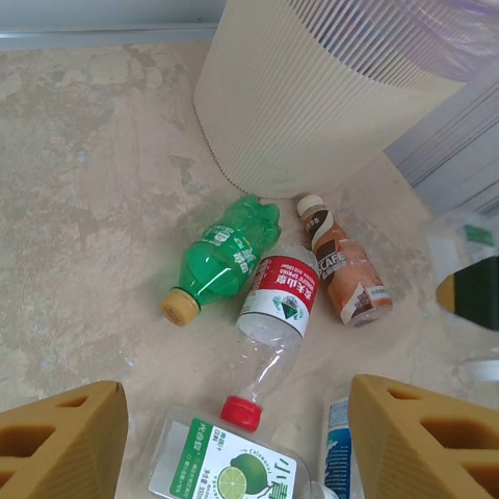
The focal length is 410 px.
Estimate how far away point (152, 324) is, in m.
0.36
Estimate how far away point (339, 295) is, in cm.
42.3
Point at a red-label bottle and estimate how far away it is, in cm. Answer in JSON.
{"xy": [279, 296], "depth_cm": 36.2}
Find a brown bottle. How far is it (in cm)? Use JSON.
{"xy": [347, 276], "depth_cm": 42.4}
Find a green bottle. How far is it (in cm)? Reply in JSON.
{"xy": [219, 255], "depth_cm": 36.1}
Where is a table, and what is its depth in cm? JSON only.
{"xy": [37, 187], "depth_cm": 38.0}
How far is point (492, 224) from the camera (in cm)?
66.4
